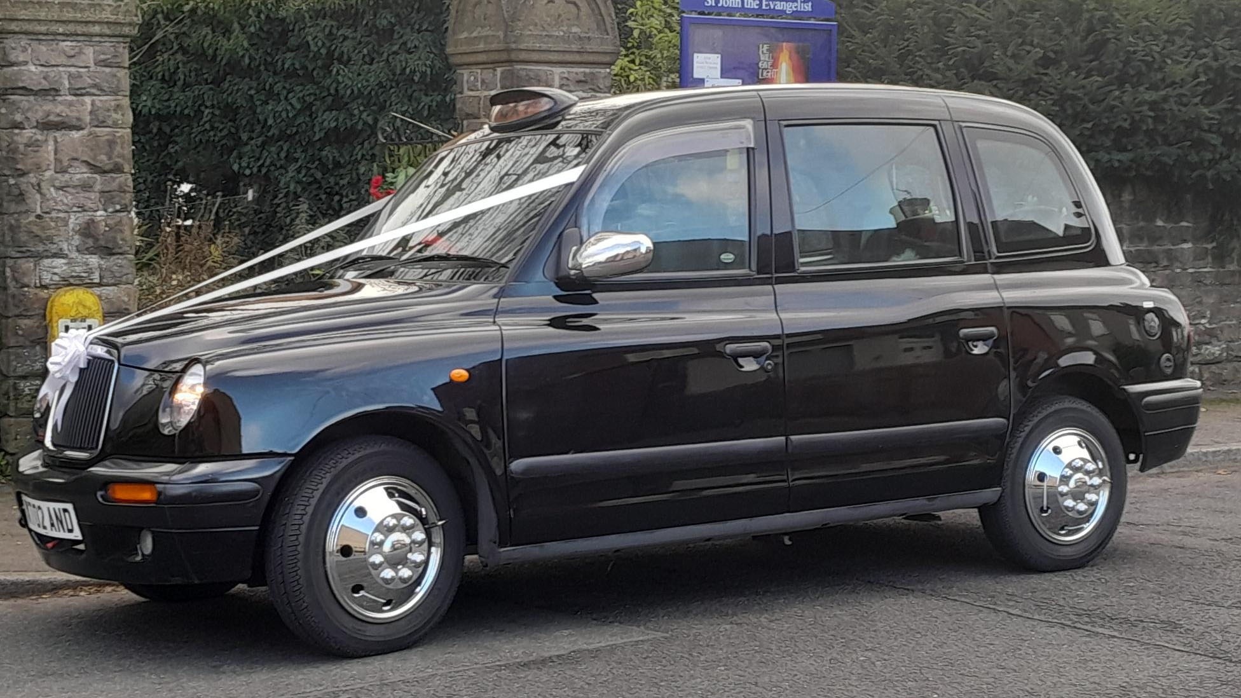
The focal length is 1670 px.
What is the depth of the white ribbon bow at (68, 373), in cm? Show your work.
Edges: (98, 330), (49, 414)
Real size ≈ 33.7 cm
Size in the image = √((98 - 49)² + (414 - 330)²) = 97 px
Distance = focal length · real size / size in the image = 1670 · 33.7 / 97 = 580.2 cm
